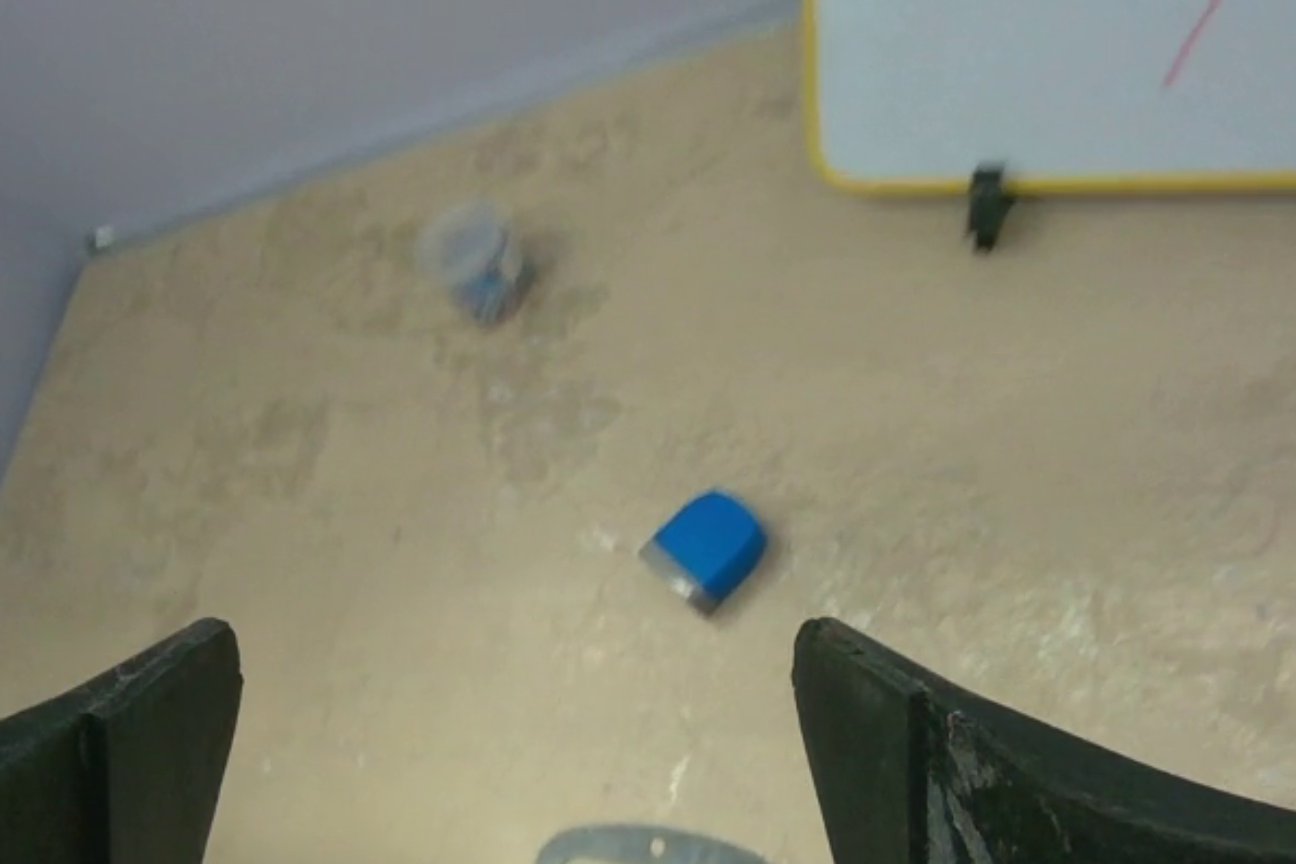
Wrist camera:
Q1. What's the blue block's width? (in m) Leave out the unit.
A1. 0.050

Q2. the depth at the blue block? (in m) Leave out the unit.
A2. 0.448

